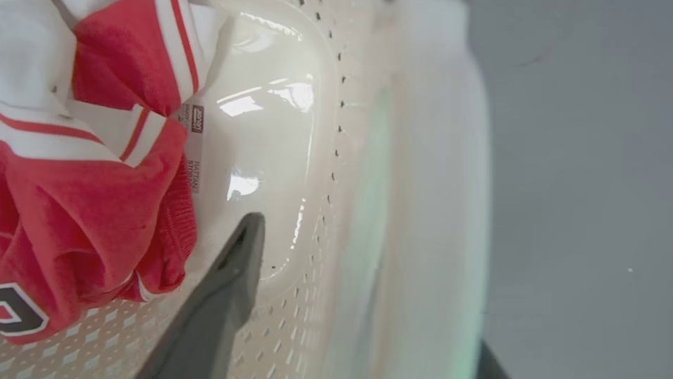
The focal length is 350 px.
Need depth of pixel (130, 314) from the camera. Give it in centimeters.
19.6cm
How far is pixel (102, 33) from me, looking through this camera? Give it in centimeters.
16.9cm
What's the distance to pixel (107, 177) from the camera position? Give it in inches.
5.7in
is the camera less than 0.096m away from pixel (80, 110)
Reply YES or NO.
NO
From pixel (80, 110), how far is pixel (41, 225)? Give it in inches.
2.2in
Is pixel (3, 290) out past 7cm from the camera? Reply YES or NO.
YES
